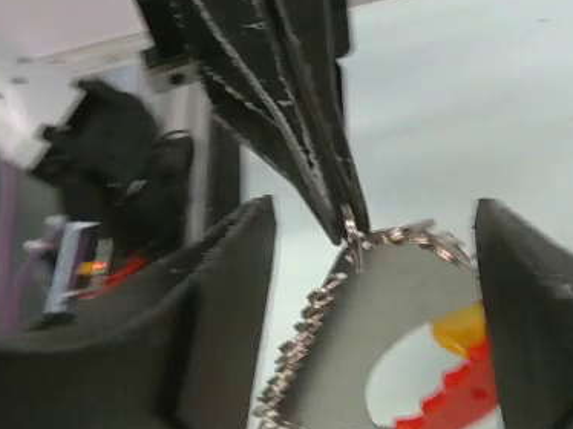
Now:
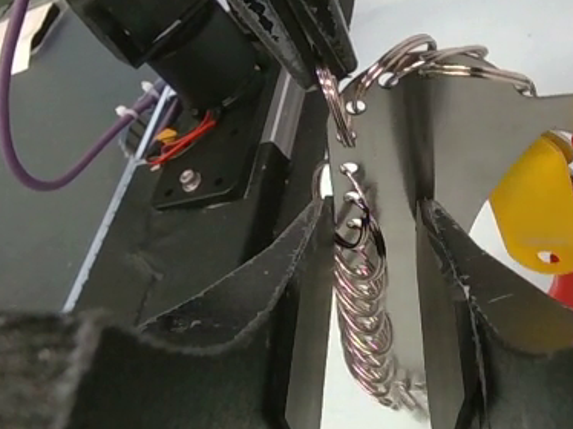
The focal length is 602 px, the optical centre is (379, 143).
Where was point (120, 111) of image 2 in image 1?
[34, 245]
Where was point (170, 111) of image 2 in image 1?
[86, 243]
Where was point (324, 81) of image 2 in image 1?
moved
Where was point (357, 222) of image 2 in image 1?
moved
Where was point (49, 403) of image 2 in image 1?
on the gripper
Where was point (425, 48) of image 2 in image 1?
moved
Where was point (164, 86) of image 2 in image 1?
[72, 219]
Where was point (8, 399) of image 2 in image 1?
on the gripper
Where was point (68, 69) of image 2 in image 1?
out of view
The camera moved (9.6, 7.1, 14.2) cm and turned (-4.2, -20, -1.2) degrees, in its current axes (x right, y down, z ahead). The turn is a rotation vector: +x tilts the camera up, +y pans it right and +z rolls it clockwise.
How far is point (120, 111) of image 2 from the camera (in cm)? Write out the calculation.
Same point in image 1: (34, 245)
Lens distortion: small
With the camera's turn undone = (34, 245) rotated by (4.2, 20, 1.2) degrees = (275, 186)
Parallax in x = 275 − 120 = 155 px
Pixels from centre = 275 − 379 = -104 px
Depth = (focal length × move right − pixels from centre × move ahead) / parallax = (602 × 9.6 − (-104) × 14.2) / 155 = (5779.2 − (-1476.8)) / 155 = 7256 / 155 = 46.8 cm
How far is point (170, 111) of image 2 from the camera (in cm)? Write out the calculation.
Same point in image 1: (86, 243)
Lens distortion: small
With the camera's turn undone = (86, 243) rotated by (4.2, 20, 1.2) degrees = (316, 187)
Parallax in x = 316 − 170 = 146 px
Pixels from centre = 316 − 379 = -63 px
Depth = (focal length × move right − pixels from centre × move ahead) / parallax = (602 × 9.6 − (-63) × 14.2) / 146 = (5779.2 − (-894.6)) / 146 = 6673.8 / 146 = 45.7 cm
